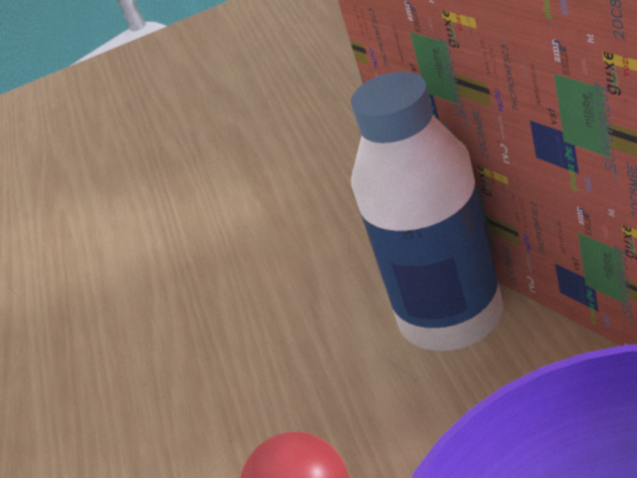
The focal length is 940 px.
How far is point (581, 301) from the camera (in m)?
0.396
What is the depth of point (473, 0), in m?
0.334
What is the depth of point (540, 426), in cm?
33.5
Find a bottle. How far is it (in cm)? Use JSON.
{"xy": [423, 216], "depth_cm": 37.1}
